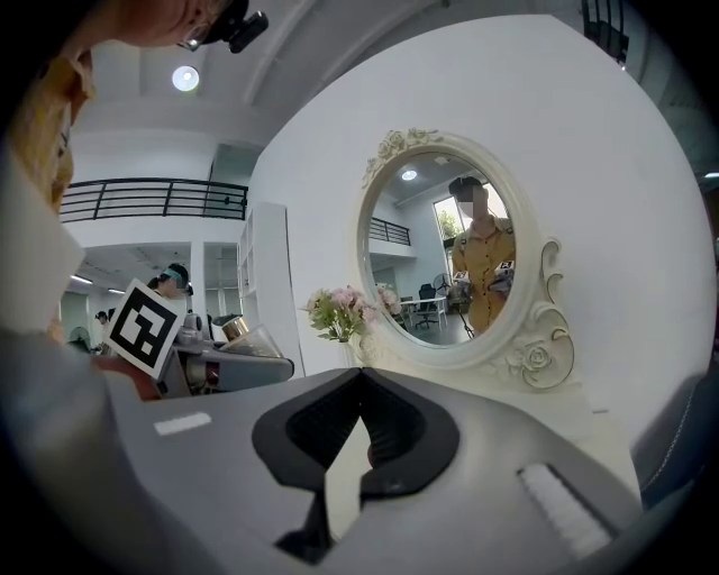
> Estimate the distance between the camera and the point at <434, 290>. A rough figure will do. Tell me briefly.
It's roughly 18 in from the lens.
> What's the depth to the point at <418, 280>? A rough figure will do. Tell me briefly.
Roughly 19 in.
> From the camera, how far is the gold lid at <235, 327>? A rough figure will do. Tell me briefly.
I'd estimate 7 in.
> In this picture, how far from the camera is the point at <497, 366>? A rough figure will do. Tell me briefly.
12 in.
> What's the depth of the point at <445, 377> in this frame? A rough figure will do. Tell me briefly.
That's 15 in.
